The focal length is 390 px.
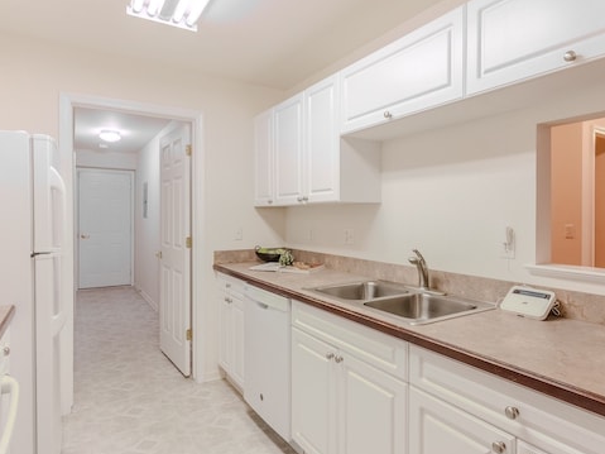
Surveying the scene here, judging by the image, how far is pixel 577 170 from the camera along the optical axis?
2378mm

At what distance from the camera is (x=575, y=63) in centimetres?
116

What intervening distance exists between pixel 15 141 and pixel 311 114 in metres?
1.58

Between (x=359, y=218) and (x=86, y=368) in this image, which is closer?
(x=359, y=218)

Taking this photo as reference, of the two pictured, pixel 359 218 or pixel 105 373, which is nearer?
pixel 359 218

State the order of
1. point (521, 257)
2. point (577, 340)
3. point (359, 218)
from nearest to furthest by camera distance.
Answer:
1. point (577, 340)
2. point (521, 257)
3. point (359, 218)

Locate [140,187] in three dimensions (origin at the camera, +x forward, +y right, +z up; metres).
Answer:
(6.76, -2.73, 0.67)

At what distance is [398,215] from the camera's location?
231cm

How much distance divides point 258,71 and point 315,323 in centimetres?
211

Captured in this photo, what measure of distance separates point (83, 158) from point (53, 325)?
579 centimetres

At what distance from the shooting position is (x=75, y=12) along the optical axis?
226 cm

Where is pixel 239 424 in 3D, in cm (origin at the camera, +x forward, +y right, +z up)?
(249, -39, -125)

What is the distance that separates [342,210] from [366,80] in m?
1.01

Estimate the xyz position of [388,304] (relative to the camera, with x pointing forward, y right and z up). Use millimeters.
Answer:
(1969, 447, -396)

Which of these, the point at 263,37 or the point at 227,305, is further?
the point at 227,305

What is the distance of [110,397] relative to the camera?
9.42 feet

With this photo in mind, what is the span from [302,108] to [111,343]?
3129 mm

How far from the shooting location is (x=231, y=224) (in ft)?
10.8

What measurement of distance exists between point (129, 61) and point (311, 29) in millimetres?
1421

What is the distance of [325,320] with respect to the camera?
5.94 feet

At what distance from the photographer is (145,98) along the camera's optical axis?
2.98 m

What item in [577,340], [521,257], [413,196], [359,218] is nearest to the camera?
[577,340]

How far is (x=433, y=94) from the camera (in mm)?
1651
